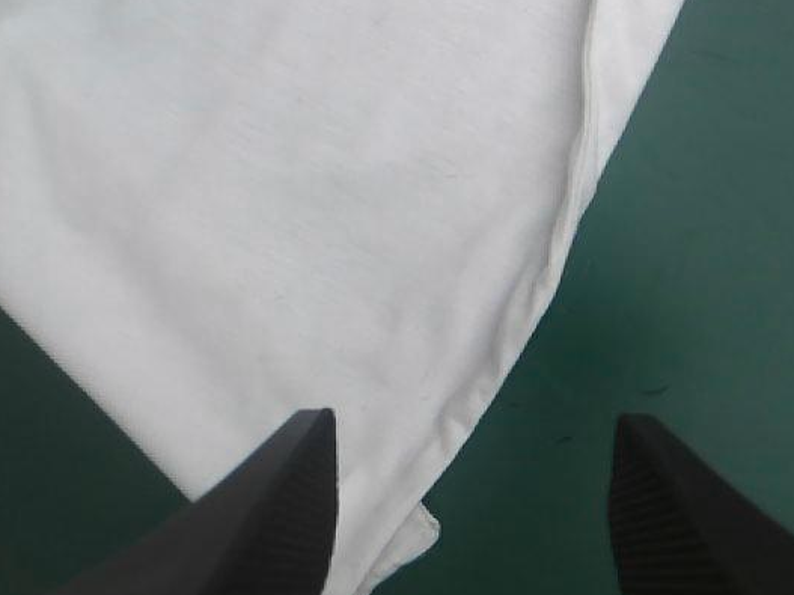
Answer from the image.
With a tolerance of 3.4 cm, is the gripper pointed at the white fabric at (291, 172)?
Answer:
no
Still short of the white fabric at (291, 172) after the jaws advance 18 cm straight ahead?
Answer:
no
